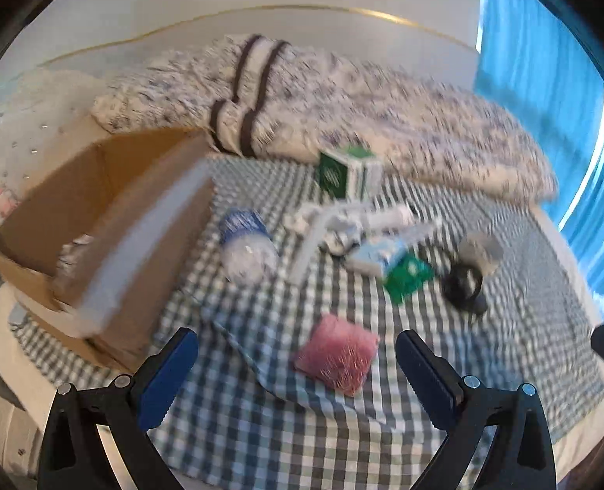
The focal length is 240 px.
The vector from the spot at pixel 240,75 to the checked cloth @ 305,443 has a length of 90.9 centimeters.
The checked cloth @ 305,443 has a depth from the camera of 14.9 centimeters.
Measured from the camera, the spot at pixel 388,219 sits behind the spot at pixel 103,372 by 19.6 centimeters.
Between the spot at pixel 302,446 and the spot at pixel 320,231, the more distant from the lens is the spot at pixel 320,231.
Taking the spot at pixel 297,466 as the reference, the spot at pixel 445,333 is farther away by 10.0 centimeters.
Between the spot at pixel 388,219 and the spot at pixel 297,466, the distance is 34.4 centimeters.
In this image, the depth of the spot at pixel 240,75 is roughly 64.0 centimeters.
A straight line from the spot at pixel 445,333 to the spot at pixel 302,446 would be 20.0 centimeters long.
